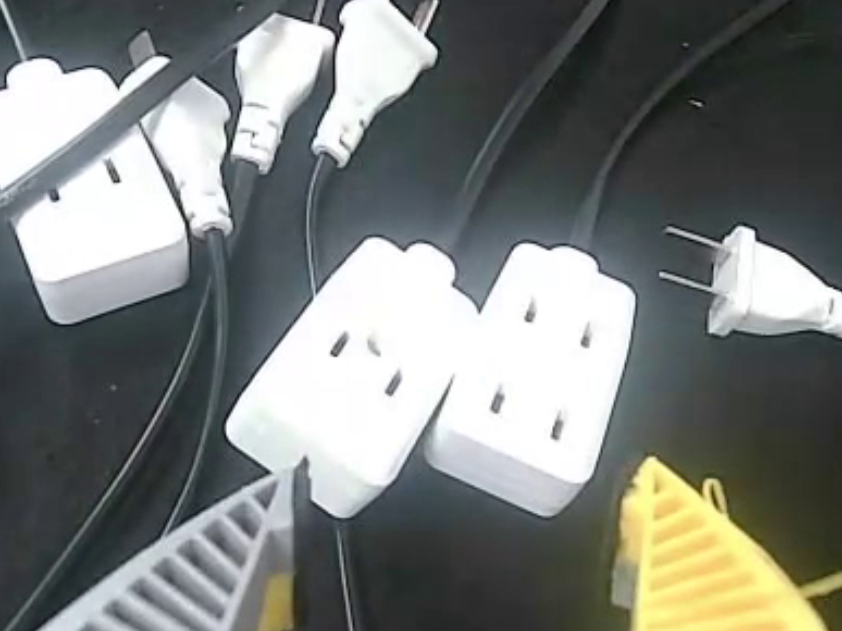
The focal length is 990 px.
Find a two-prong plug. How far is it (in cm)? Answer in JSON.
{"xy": [384, 55], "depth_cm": 23.5}
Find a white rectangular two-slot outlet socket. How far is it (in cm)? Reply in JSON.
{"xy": [518, 429], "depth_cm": 18.1}
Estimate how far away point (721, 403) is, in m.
0.215
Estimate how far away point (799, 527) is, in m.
0.204
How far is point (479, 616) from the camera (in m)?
0.186
